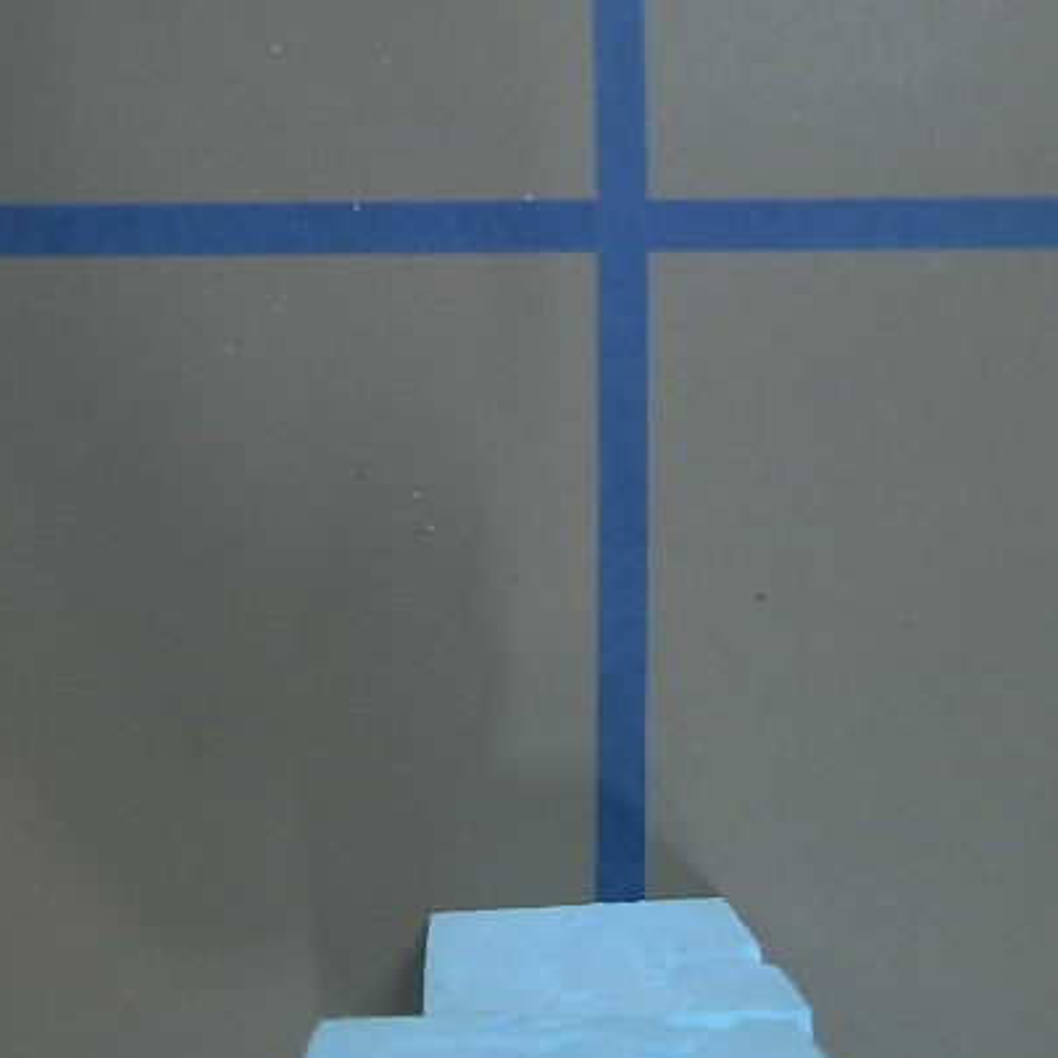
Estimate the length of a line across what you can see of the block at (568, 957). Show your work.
True size ≈ 6.1 cm
Edge pixels: (426, 951), (771, 966)
Apparent size = √((771 - 426)² + (966 - 951)²) = 345 px
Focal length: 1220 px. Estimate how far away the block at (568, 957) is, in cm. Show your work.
Depth = focal length × true size / apparent size = 1220 × 6.1 / 345 = 21.6 cm
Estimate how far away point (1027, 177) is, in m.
0.238
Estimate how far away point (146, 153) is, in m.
0.235
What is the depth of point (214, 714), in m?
0.242
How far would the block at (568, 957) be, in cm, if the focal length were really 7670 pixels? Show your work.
Depth = focal length × true size / apparent size = 7670 × 6.1 / 345 = 135.6 cm
